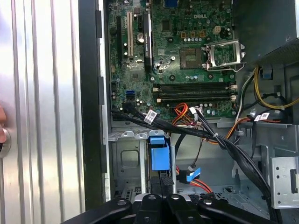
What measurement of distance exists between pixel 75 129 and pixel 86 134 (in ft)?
0.635

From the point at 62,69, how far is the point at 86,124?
0.232 m

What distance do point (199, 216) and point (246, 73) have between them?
1.174 ft

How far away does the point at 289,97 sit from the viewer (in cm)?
36.6

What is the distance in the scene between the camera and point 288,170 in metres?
0.217

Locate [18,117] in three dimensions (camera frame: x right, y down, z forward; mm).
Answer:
(-265, 6, 374)

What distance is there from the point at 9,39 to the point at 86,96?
1.010 ft

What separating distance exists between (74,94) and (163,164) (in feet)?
0.830

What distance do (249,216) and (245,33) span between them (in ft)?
1.094

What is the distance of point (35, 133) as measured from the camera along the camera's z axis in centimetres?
37.4

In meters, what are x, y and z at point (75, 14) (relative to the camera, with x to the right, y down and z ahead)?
(-0.151, -0.207, 0.383)

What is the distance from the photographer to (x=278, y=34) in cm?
25.5

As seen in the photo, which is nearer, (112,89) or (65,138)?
(112,89)

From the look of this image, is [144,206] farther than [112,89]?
No

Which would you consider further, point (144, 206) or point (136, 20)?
point (136, 20)

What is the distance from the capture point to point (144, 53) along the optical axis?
0.962 ft

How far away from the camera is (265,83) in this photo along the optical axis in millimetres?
376

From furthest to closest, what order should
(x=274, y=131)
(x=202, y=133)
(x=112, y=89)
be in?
(x=112, y=89)
(x=202, y=133)
(x=274, y=131)

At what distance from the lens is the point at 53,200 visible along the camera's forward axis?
1.222 ft

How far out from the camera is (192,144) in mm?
379

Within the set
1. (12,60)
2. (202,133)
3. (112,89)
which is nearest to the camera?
(202,133)

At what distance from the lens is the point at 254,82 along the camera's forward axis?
0.346 meters

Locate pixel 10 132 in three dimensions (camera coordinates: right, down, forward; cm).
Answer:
(-28.0, 3.7, 37.4)
